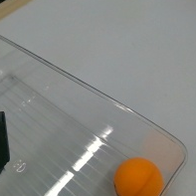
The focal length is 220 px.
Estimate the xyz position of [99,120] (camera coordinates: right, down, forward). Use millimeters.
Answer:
(2, 27, 251)

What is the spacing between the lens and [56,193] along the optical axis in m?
0.203

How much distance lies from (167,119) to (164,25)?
178 millimetres

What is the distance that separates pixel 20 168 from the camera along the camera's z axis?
222 mm

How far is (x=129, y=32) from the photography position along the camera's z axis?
347 mm

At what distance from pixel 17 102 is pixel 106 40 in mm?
163

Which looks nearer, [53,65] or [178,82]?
[178,82]

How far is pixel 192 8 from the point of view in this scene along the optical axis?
0.372 meters

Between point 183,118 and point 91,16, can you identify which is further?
point 91,16

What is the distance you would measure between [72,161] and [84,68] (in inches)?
5.43

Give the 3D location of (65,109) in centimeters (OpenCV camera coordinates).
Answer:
(-4.1, 1.5, 26.6)

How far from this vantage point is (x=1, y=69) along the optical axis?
321mm

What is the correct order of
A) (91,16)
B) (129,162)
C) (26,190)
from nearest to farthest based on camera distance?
1. (129,162)
2. (26,190)
3. (91,16)

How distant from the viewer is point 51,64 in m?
0.310

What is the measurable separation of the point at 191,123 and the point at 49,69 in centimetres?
20.1

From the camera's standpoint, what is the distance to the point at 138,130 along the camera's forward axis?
0.239 metres

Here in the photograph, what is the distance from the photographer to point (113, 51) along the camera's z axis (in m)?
0.323

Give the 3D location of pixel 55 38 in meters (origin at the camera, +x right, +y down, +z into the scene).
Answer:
(-0.070, -0.098, 0.356)

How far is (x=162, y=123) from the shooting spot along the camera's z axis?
0.243 meters

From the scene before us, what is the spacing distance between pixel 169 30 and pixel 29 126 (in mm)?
253

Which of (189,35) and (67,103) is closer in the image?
(67,103)

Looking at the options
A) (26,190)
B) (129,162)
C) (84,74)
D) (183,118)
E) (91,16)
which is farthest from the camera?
(91,16)

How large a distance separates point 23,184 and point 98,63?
7.27 inches
